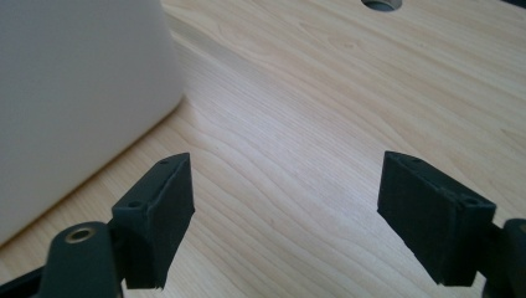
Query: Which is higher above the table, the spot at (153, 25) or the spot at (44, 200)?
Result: the spot at (153, 25)
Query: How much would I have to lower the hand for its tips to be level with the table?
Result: 4 inches
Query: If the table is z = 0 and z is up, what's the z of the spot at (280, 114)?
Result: 0 inches
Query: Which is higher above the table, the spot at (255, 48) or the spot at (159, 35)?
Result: the spot at (159, 35)
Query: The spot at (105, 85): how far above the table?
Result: 3 inches
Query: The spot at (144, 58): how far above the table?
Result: 3 inches
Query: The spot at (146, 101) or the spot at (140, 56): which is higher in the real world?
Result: the spot at (140, 56)
